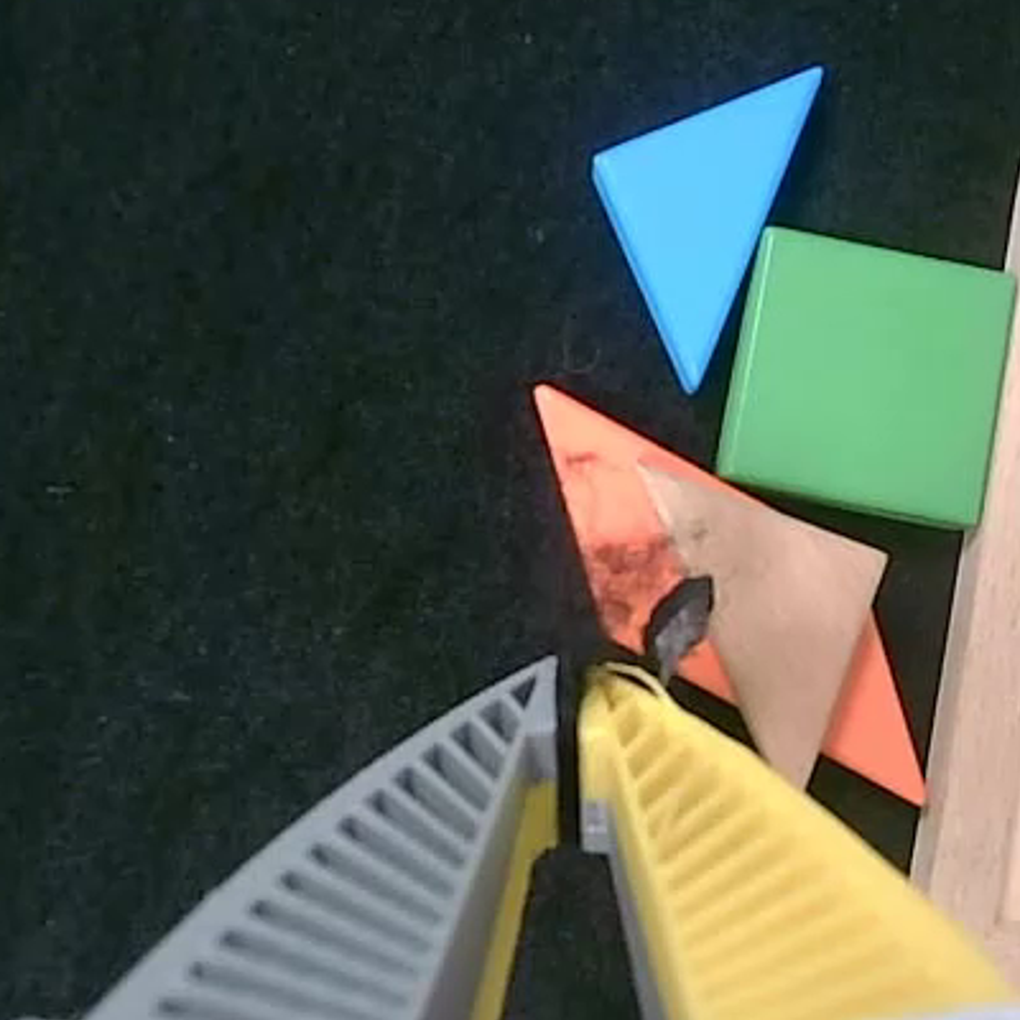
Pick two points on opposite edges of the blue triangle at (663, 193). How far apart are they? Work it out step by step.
Physical size ≈ 2.4 cm
Opposite edges: (593, 165), (761, 232)
Size in pixels = √((761 − 593)² + (232 − 165)²) = 181 px
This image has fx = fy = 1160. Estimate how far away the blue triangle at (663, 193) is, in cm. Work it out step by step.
Depth = focal length × physical size / size in pixels = 1160 × 2.4 / 181 = 15.4 cm
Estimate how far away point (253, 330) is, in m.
0.156
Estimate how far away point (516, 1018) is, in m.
0.151
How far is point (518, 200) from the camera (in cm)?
15.9
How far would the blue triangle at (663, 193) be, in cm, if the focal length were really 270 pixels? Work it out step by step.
Depth = focal length × physical size / size in pixels = 270 × 2.4 / 181 = 3.6 cm
